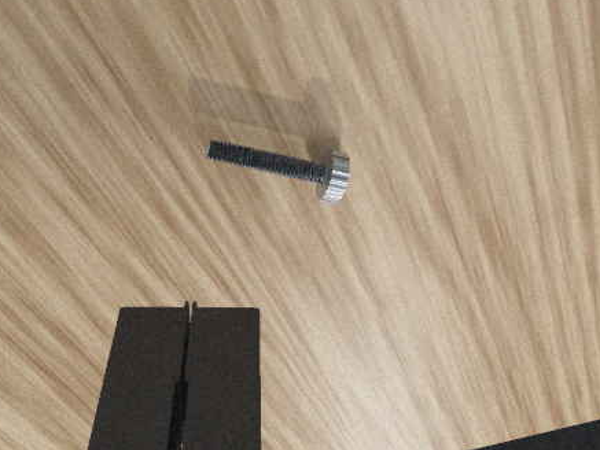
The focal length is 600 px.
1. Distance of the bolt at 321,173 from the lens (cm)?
It's roughly 16.4 cm from the lens.
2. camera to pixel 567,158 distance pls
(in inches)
Roughly 7.0 in from the viewpoint.
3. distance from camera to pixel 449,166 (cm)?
I'd say 17.6 cm.
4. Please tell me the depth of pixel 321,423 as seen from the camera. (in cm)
The depth is 25.6 cm.
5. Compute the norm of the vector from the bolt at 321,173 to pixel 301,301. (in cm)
~6.0 cm
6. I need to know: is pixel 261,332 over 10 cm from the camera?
yep
